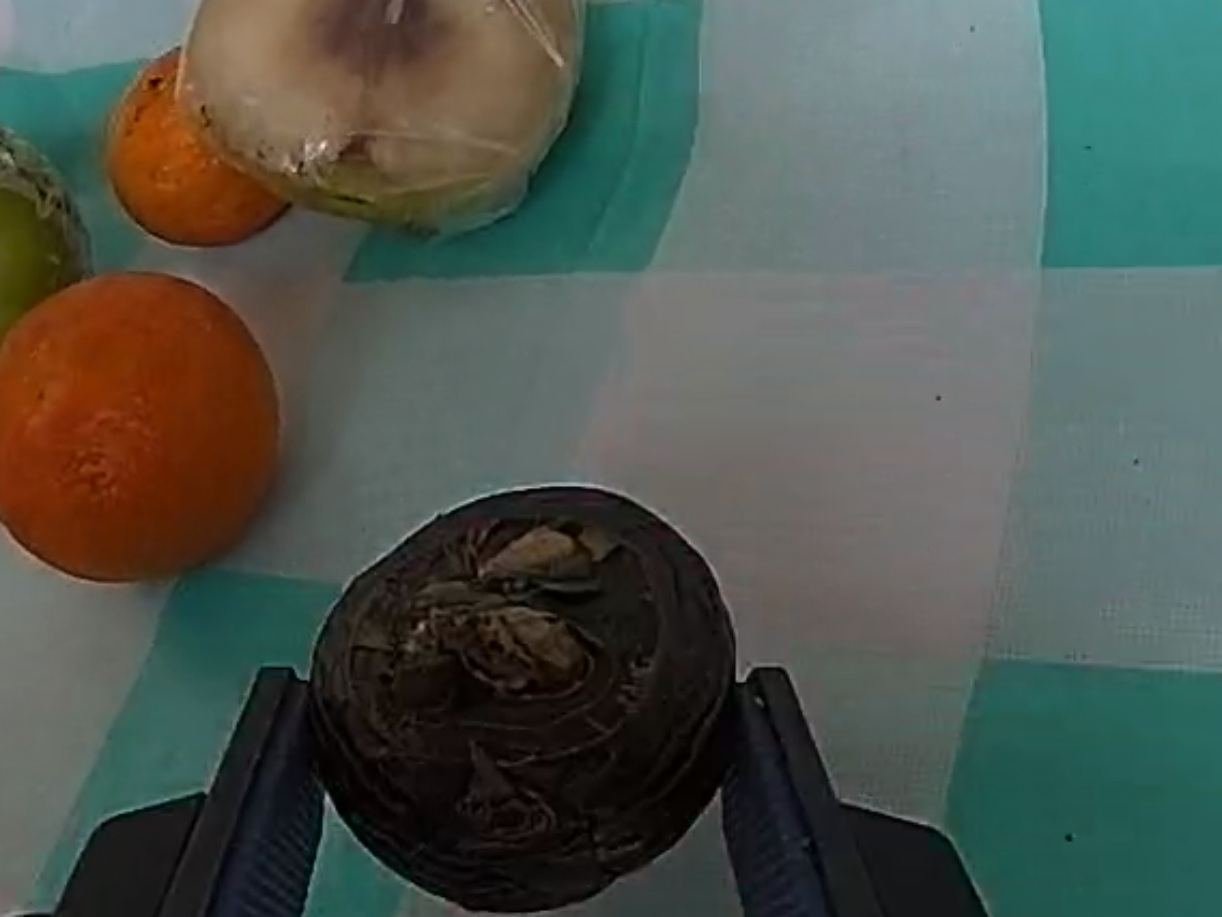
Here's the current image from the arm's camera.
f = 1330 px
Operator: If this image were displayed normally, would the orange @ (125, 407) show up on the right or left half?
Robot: left
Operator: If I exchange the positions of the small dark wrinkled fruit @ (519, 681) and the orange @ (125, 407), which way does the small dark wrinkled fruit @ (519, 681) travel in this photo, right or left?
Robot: left
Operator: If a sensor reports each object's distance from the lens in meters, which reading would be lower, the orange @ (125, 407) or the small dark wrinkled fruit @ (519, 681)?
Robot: the small dark wrinkled fruit
